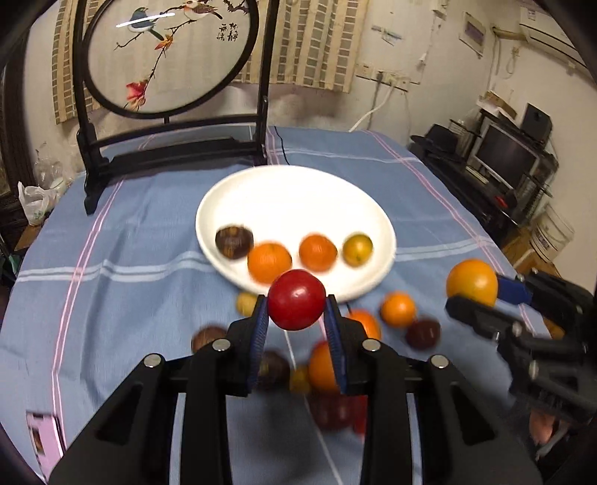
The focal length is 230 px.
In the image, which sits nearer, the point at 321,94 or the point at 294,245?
the point at 294,245

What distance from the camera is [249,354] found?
76 millimetres

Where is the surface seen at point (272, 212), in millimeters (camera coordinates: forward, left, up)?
(327, 32, 48)

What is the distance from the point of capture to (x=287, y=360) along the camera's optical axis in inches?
6.94

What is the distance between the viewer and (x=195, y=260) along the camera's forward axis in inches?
9.64

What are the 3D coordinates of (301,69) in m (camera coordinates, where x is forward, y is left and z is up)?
(0.707, -0.026, 0.689)

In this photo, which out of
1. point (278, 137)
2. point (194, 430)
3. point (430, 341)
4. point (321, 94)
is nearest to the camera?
point (194, 430)

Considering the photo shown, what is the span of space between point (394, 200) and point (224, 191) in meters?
0.309

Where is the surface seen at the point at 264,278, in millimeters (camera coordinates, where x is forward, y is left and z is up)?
(220, 29, -32)

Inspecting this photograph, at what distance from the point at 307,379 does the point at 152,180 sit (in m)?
0.406

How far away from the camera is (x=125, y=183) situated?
0.343 m

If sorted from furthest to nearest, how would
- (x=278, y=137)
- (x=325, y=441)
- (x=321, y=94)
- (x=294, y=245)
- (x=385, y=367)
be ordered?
(x=321, y=94) → (x=278, y=137) → (x=294, y=245) → (x=325, y=441) → (x=385, y=367)

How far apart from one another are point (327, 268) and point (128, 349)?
23.1 centimetres

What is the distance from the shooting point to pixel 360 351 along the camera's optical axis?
0.076m

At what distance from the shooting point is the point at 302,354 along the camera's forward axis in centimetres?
19.7

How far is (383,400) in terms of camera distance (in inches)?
2.03

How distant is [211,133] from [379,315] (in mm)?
549

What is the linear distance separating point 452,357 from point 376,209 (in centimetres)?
23.3

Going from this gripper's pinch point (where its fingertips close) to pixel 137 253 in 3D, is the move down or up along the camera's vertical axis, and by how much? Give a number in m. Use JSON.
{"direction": "up", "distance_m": 0.025}

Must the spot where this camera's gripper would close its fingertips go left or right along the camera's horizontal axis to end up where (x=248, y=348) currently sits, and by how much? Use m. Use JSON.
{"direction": "left", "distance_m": 0.017}

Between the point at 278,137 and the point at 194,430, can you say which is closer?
the point at 194,430

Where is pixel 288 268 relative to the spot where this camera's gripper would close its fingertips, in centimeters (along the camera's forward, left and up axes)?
(9.6, 0.7, 1.2)

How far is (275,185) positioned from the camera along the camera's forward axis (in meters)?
0.358

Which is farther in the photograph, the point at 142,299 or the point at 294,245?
the point at 294,245

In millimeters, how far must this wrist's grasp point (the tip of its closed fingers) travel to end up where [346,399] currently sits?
91

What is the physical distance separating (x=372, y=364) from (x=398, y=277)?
0.770 ft

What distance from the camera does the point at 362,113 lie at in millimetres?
1034
